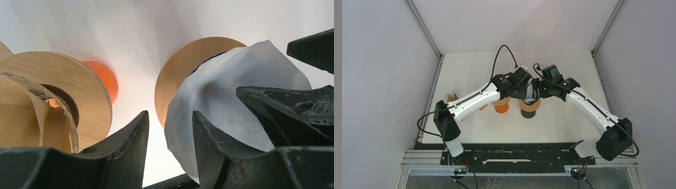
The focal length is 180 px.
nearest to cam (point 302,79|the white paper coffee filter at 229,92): Point 302,79.
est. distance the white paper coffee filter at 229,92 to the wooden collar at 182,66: 5.2 centimetres.
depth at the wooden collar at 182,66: 18.3 centimetres.
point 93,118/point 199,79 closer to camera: Point 199,79.
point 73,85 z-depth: 17.4 centimetres.
